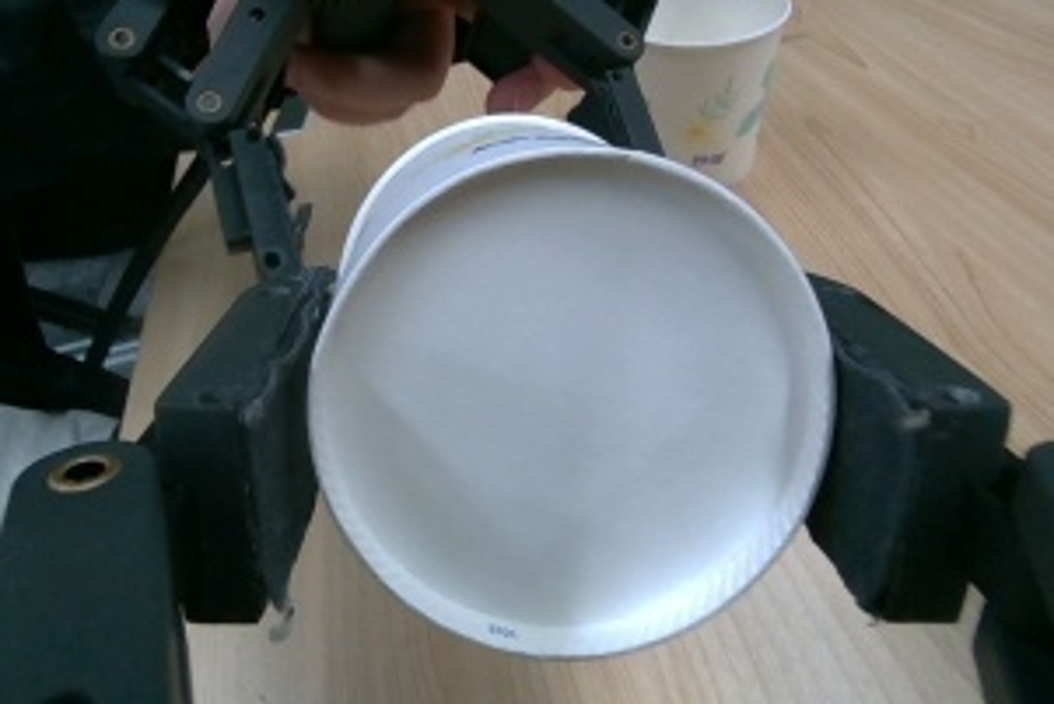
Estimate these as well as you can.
Q: Quick one: is the white paper cup at x=572, y=376 under 3 inches wide?
Options: No | Yes
A: Yes
